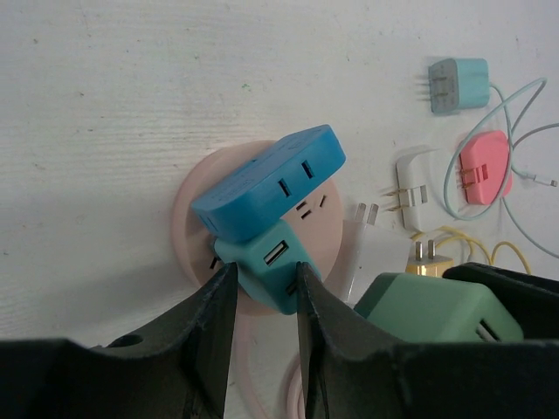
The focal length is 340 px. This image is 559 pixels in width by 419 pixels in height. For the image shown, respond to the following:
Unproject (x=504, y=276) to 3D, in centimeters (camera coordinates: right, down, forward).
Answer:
(6.5, 1.9, 10.0)

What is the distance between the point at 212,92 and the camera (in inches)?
7.79

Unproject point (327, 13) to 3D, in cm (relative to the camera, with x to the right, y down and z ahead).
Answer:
(2.9, -13.7, 23.2)

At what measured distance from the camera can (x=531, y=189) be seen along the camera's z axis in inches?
15.13

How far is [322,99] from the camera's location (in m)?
0.236

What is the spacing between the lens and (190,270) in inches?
7.09

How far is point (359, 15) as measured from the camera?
246 mm

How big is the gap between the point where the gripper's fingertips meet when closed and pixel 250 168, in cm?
4.5

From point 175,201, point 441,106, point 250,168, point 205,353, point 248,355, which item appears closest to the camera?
point 205,353

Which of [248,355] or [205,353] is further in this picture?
[248,355]

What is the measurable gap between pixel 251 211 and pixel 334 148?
1.70 inches

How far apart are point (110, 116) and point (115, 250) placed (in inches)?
2.73

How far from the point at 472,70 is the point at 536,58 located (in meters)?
0.162

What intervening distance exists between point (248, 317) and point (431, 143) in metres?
0.211

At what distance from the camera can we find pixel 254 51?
20.9 centimetres

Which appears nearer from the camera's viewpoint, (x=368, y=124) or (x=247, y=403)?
(x=247, y=403)

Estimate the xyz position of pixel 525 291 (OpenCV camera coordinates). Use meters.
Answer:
(0.066, 0.022, 0.092)

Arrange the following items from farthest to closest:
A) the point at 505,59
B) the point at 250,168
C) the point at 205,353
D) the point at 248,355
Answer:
1. the point at 505,59
2. the point at 248,355
3. the point at 250,168
4. the point at 205,353

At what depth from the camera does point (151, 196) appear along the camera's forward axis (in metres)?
0.186

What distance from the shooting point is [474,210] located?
0.334 m

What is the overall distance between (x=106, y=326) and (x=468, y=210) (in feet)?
1.042

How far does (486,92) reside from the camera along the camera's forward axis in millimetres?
286

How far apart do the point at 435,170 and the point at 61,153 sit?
0.258 m

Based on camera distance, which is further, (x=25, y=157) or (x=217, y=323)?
(x=25, y=157)

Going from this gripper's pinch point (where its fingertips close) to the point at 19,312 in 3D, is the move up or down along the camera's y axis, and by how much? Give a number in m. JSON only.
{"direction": "down", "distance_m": 0.023}

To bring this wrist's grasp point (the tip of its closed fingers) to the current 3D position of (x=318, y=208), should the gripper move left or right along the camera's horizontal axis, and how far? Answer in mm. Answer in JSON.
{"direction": "right", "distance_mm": 28}

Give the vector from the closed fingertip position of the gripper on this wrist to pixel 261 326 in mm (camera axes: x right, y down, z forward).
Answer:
(-8, 51, 78)
